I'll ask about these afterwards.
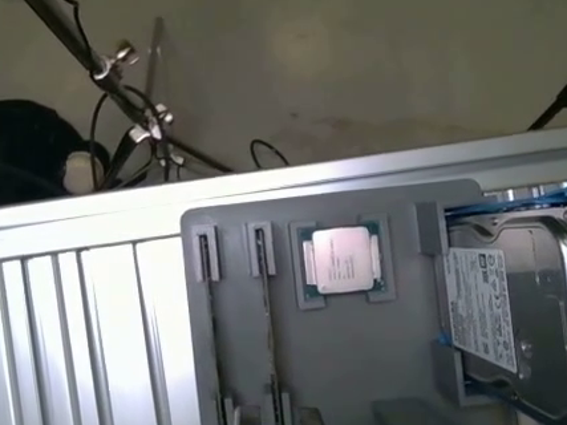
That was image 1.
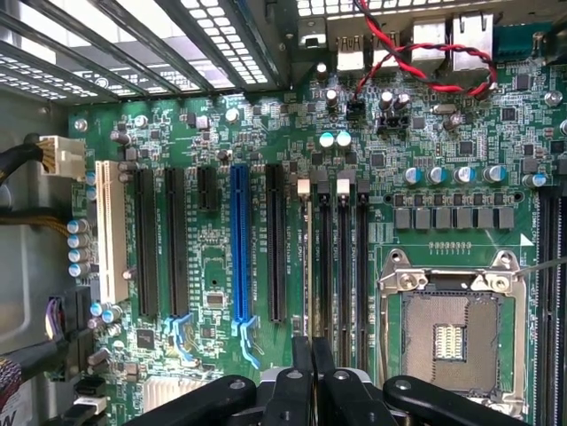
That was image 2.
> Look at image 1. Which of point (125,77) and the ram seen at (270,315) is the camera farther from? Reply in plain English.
Of the pair point (125,77) and the ram seen at (270,315), the one farther out is point (125,77).
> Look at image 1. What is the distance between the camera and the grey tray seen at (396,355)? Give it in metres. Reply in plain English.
The grey tray seen at (396,355) has a depth from the camera of 0.36 metres.
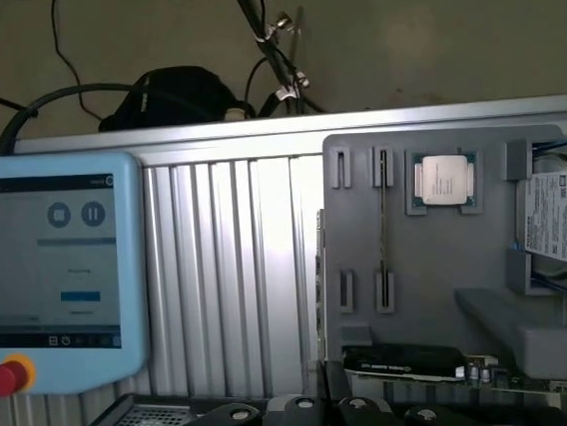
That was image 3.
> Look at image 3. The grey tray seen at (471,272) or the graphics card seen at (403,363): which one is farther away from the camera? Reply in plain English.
Between the graphics card seen at (403,363) and the grey tray seen at (471,272), the one that lies farther from the camera is the grey tray.
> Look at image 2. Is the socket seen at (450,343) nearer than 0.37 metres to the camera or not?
yes
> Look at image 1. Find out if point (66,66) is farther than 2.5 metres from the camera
no
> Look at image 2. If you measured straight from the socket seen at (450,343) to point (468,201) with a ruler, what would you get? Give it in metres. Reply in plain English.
In the real scene, the socket seen at (450,343) and point (468,201) are separated by 0.08 metres, point to point.
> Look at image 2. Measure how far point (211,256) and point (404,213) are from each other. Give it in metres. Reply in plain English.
The real-world distance between point (211,256) and point (404,213) is approximately 0.12 metres.
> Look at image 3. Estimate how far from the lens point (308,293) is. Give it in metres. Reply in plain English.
The depth of point (308,293) is 0.38 metres.
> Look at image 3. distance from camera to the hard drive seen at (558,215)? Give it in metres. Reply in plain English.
The camera sees the hard drive seen at (558,215) at a depth of 0.27 metres.
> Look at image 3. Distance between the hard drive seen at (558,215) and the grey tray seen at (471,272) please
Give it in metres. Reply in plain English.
The grey tray seen at (471,272) lies at a distance from the hard drive seen at (558,215) of about 0.10 metres.
